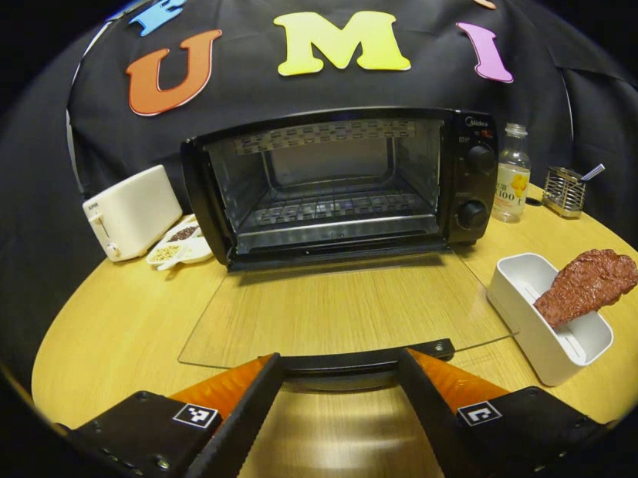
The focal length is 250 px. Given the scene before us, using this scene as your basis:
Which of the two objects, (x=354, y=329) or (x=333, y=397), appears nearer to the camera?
(x=333, y=397)

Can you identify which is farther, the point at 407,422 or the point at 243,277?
the point at 243,277

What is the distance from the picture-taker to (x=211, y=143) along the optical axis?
215 millimetres

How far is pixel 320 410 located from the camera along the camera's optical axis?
0.134 meters

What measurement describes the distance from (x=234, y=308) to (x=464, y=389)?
23.7 centimetres

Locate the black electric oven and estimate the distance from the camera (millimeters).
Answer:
(338, 187), 436 millimeters

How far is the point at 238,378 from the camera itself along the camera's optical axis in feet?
0.343

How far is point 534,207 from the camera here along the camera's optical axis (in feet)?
1.183

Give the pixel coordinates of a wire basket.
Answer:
[562,190]

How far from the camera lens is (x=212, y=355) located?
19.4 centimetres

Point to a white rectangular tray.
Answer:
(545, 333)

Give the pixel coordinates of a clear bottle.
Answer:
(513,176)

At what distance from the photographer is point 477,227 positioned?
0.241 metres

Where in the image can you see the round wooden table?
(113, 333)

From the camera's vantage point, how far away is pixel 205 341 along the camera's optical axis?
0.209 meters

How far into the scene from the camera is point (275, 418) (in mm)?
131

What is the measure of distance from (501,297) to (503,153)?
0.906 feet

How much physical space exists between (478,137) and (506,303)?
0.184 m

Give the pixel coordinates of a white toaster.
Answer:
[131,212]

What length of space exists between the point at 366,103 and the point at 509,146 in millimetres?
350

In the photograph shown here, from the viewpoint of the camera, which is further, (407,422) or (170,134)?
(170,134)

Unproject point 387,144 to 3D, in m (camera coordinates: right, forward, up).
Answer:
(0.124, 0.418, 0.203)

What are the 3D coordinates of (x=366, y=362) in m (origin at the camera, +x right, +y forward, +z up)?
(0.029, 0.137, -0.090)
